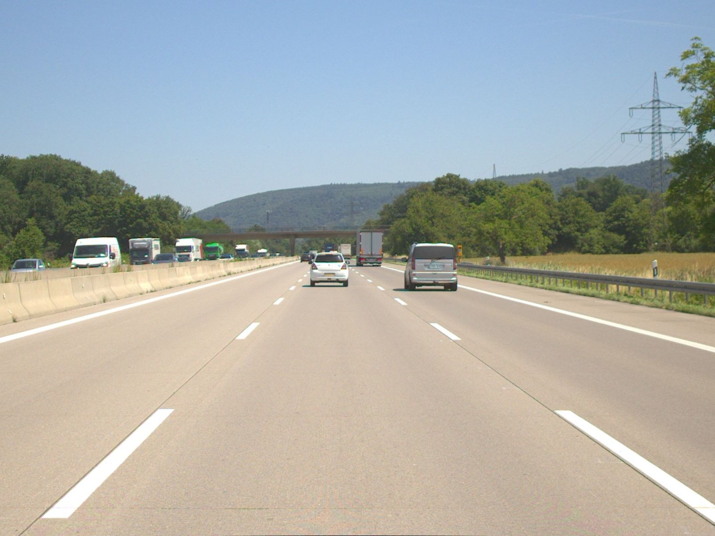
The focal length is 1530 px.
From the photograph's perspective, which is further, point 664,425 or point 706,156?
point 706,156

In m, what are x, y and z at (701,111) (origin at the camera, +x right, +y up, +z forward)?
(17.04, 7.70, 75.84)

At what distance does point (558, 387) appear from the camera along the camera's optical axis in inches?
674

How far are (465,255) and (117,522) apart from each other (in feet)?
165

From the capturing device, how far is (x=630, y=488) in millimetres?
9861

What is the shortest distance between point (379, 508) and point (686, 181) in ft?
227

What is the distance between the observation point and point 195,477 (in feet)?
33.7

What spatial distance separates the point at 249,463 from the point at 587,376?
28.0 ft

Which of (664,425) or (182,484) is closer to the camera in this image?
(182,484)

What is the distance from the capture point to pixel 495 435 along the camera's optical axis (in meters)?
12.7

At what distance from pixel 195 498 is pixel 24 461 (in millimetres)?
2149

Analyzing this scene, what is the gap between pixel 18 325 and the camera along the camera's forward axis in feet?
99.4

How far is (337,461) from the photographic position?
36.3ft

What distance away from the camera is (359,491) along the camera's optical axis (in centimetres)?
978

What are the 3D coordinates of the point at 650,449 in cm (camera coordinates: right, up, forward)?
(226, -139, 1183)

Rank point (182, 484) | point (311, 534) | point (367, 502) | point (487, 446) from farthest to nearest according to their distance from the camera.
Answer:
point (487, 446)
point (182, 484)
point (367, 502)
point (311, 534)

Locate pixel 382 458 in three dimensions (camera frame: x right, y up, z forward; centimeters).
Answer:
(18, -139, 1123)

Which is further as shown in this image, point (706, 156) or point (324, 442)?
point (706, 156)

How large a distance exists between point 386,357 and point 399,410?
285 inches

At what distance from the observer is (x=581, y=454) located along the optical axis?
1151cm

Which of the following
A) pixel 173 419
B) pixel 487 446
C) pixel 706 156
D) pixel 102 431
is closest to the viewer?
pixel 487 446

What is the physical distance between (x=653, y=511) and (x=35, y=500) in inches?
146

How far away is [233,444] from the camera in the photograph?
12048mm
